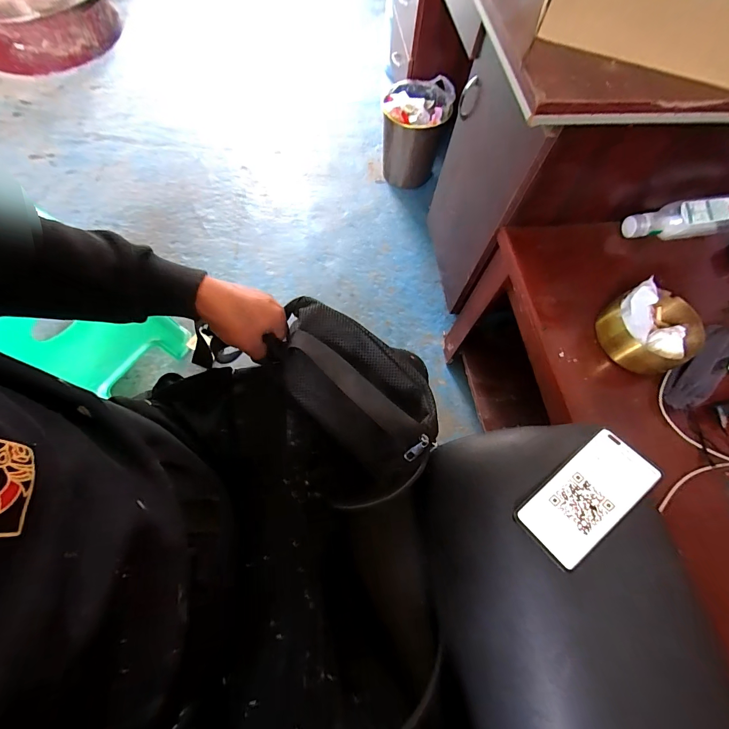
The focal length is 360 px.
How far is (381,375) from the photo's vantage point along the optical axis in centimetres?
44.9

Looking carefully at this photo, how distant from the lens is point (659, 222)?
0.68m

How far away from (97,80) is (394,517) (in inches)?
83.64

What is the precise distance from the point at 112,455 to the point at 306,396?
8.37 inches

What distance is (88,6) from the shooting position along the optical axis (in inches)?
58.43

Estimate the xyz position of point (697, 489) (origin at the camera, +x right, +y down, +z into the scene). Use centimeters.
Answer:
(47.4, 17.7, 50.8)

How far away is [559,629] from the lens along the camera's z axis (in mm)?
383

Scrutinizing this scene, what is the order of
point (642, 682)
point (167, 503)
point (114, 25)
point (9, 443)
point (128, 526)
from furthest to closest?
point (114, 25) > point (642, 682) > point (167, 503) > point (128, 526) > point (9, 443)

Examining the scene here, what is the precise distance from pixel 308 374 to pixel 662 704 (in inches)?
18.82

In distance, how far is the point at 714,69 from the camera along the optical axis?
0.49 meters

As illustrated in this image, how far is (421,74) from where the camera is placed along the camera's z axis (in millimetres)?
1314

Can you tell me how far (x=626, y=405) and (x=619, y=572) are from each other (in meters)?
0.27

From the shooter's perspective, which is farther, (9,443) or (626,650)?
(626,650)

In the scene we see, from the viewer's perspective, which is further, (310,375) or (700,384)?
(700,384)

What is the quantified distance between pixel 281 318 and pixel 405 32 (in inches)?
56.65

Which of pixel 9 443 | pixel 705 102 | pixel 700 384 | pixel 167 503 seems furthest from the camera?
pixel 700 384

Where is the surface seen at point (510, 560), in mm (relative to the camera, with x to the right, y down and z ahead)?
(175, 235, 427)

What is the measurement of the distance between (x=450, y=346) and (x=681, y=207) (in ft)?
1.82

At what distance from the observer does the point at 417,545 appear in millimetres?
445

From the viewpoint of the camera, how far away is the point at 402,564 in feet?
1.43

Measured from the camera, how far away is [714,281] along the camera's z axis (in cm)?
71.4

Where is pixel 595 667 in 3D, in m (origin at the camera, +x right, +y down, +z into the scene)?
(0.232, 0.305, 0.359)

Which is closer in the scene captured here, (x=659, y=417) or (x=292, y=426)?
(x=292, y=426)
